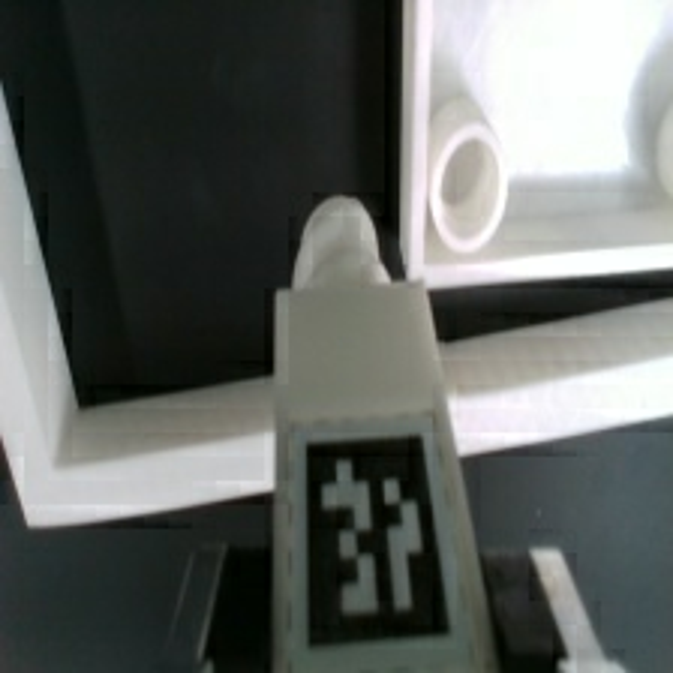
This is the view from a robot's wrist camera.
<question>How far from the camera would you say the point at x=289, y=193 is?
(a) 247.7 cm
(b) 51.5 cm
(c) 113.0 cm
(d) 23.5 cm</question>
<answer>d</answer>
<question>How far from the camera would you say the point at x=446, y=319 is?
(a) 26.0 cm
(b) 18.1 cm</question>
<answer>a</answer>
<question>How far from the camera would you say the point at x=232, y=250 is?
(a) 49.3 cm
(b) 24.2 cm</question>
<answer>b</answer>
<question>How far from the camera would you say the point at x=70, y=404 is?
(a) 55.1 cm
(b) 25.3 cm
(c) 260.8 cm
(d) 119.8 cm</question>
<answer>b</answer>
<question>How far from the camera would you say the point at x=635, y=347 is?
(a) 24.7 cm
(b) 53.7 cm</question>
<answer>a</answer>
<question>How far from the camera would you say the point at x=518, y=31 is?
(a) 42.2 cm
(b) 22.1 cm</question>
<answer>b</answer>
